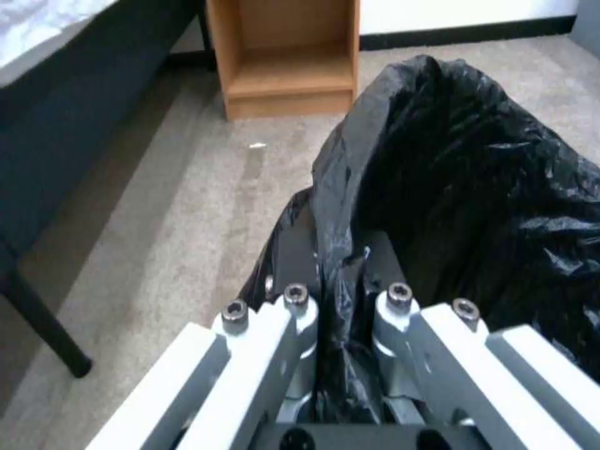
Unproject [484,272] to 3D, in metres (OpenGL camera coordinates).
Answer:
(0.130, -0.026, -0.210)

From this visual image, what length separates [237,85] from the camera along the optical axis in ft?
3.066

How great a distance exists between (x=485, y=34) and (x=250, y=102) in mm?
914

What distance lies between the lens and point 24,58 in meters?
0.366

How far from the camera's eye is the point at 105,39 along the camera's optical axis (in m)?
0.532

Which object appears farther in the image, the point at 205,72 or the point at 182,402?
the point at 205,72

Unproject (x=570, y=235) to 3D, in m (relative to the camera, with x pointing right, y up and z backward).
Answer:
(0.166, -0.006, -0.183)

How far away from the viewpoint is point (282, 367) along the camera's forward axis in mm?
80

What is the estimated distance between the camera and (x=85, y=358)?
480 millimetres

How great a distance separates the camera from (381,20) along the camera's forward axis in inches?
44.76

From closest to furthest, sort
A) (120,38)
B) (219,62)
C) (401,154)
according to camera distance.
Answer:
(401,154) < (120,38) < (219,62)

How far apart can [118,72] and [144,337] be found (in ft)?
1.220

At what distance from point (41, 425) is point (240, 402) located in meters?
0.556

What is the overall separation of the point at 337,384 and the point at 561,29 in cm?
151.2

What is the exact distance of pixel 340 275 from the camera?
0.099 metres

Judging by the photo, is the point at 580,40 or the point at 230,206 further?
the point at 580,40

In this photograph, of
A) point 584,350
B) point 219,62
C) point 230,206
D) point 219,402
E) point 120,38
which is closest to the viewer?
point 219,402

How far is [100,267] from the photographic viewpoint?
620 millimetres

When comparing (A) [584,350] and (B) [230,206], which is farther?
(B) [230,206]

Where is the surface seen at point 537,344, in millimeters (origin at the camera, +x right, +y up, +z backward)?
(60, -23, -75)

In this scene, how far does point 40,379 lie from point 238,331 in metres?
0.581

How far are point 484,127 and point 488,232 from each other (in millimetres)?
58

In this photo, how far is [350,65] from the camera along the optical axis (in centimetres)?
87.9
